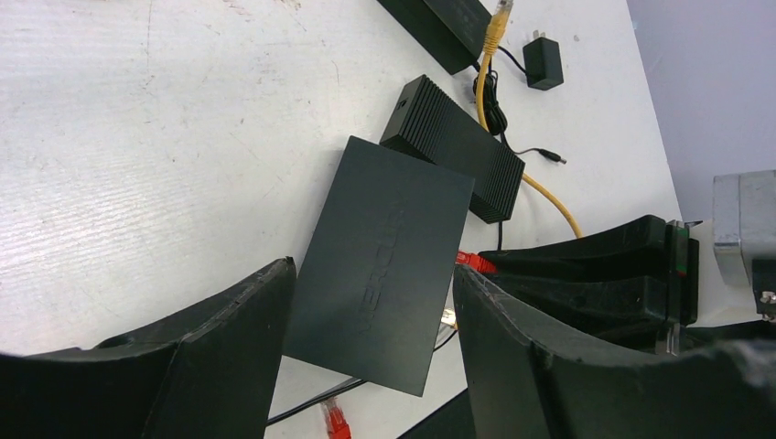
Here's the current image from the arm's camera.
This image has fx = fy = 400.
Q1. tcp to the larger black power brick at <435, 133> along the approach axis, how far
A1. That'd be 18.7 centimeters.

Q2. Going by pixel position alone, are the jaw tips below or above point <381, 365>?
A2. In the image, the jaw tips are above point <381, 365>.

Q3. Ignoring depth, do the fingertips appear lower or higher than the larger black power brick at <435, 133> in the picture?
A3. The fingertips are lower in the picture.

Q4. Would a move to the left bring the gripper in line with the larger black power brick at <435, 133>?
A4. No

